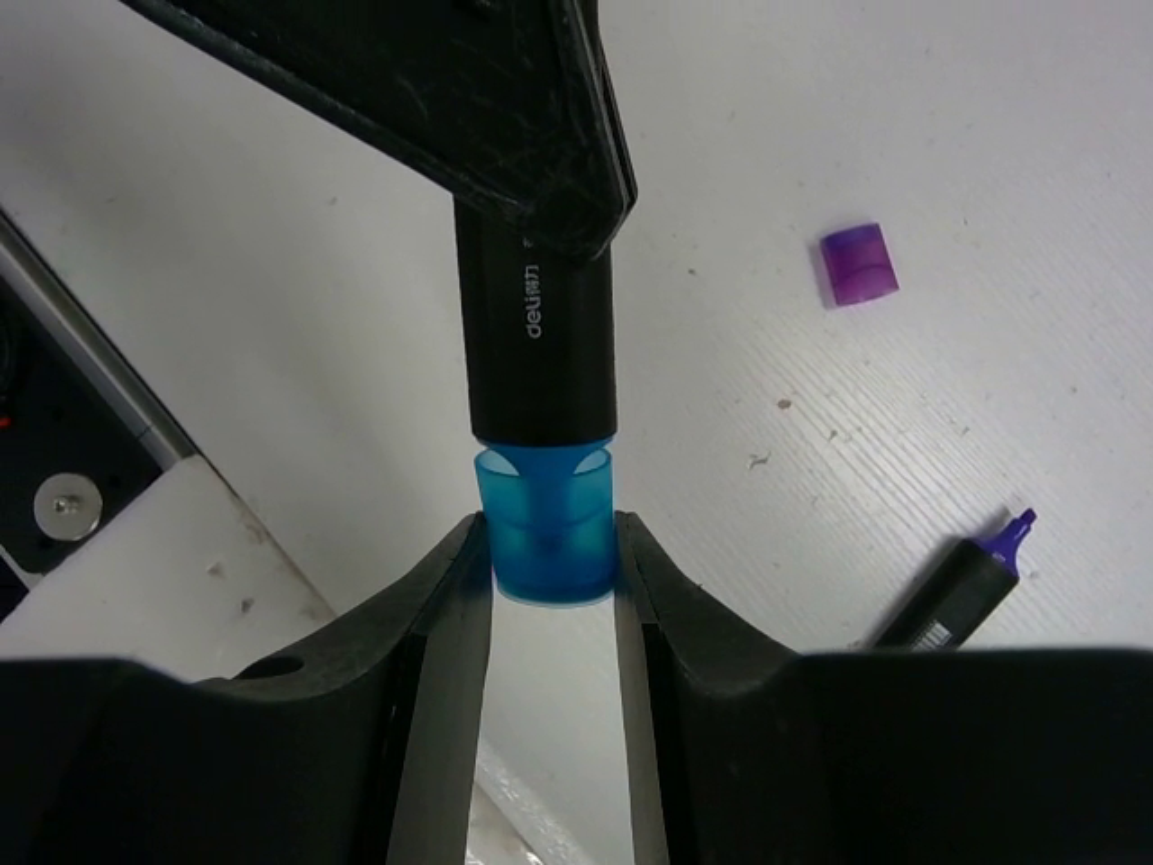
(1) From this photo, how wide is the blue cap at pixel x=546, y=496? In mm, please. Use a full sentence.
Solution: The breadth of the blue cap at pixel x=546, y=496 is about 24 millimetres.
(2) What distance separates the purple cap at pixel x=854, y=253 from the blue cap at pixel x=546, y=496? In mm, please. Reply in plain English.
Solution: Straight-line distance, the purple cap at pixel x=854, y=253 to the blue cap at pixel x=546, y=496: 226 millimetres.
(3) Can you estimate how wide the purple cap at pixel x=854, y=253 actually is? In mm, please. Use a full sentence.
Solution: The real-world width of the purple cap at pixel x=854, y=253 is close to 26 millimetres.
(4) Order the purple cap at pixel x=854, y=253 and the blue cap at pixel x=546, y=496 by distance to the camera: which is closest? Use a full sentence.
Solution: Comparing how far the purple cap at pixel x=854, y=253 and the blue cap at pixel x=546, y=496 are from the camera, the nearer is the blue cap.
